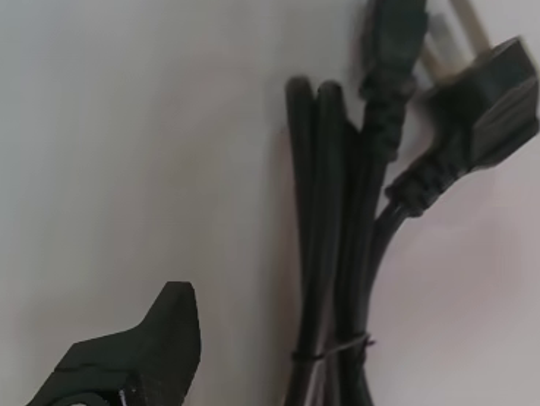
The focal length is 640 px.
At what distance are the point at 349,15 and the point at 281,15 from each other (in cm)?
2.1

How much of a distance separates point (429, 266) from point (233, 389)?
2.71 inches

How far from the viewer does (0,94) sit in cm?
15.3

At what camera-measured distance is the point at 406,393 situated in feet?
0.600

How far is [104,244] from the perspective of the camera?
6.22 inches

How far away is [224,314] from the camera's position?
0.546 feet

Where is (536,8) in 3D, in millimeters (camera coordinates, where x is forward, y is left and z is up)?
(210, -90, 66)

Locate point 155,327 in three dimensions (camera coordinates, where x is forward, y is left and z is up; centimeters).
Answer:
(12.5, 2.1, -2.4)

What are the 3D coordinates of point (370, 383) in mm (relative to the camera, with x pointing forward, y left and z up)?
(180, -29, -52)

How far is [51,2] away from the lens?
0.521 ft

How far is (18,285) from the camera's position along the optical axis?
15.1 cm

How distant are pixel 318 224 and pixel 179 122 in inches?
1.74

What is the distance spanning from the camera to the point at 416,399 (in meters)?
0.184

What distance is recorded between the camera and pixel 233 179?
0.170m

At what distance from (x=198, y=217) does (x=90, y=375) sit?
0.204 feet

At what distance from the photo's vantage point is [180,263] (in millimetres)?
163

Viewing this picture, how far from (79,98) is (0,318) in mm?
53

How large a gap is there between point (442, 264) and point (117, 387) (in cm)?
11.5
